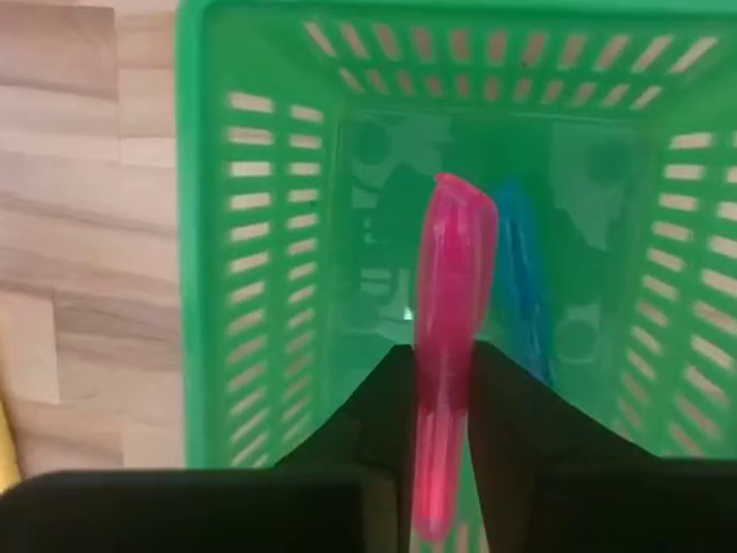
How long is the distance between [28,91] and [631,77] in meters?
0.180

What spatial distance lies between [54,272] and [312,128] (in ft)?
0.372

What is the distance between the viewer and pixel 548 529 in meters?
0.061

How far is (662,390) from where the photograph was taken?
11.5 cm

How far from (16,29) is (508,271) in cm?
17.2

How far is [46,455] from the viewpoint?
20.2 centimetres

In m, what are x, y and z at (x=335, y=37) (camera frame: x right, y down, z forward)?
(-0.006, -0.047, 0.100)

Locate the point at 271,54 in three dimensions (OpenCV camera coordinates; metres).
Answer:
(-0.020, -0.046, 0.105)

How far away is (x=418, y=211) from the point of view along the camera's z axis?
0.475ft

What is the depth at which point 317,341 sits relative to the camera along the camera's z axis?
0.510 feet

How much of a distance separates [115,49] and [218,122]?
0.275 feet

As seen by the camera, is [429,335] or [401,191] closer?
[429,335]

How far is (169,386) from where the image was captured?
0.181 m

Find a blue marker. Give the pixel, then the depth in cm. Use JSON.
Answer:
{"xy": [522, 263], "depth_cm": 13.8}

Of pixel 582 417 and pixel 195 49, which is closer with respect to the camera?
pixel 582 417

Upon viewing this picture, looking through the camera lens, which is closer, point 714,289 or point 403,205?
point 714,289

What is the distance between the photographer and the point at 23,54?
0.542 ft

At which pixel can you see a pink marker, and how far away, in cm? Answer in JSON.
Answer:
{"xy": [452, 307], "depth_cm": 9.7}

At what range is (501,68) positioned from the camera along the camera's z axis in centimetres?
10.5
